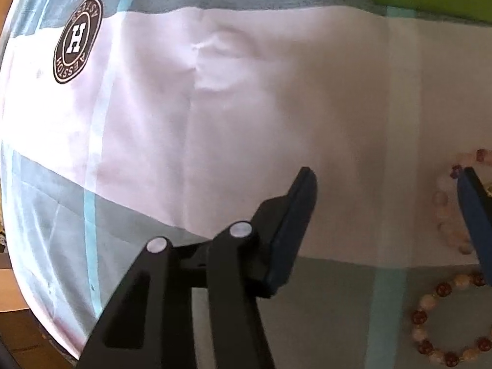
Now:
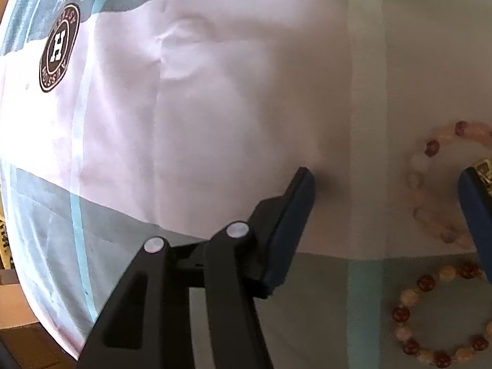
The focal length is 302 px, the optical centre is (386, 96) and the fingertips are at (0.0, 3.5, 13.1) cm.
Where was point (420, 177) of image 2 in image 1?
[444, 196]
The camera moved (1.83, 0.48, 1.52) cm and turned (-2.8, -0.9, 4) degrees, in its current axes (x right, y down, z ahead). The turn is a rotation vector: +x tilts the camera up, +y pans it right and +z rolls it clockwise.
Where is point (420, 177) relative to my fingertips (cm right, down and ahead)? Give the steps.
Match in image 1: (444, 196)
Lens distortion: too large to triangulate
Depth ≈ 12.1 cm
Right of the camera ≈ 1.4 cm
Down from the camera ≈ 3.4 cm
Offset = (right, down, depth) - fingertips = (1.4, 3.4, 12.1) - (0.0, 3.5, 13.1) = (1.4, -0.1, -1.0) cm
Between the fingers? yes
